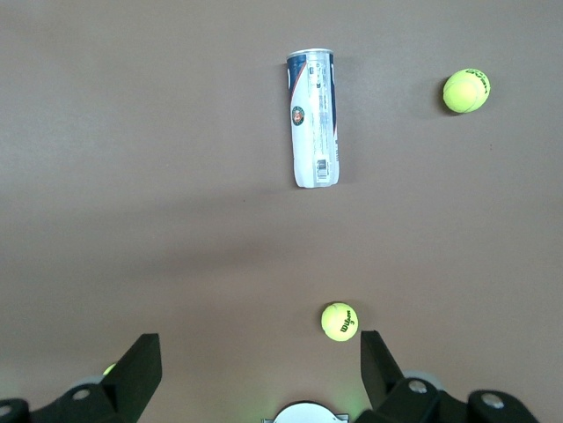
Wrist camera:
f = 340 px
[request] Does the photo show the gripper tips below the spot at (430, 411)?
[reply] nope
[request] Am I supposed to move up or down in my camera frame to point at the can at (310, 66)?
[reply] up
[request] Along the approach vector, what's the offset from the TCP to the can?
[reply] 374 mm
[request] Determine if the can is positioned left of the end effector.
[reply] nope
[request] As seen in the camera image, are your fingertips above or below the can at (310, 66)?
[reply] below
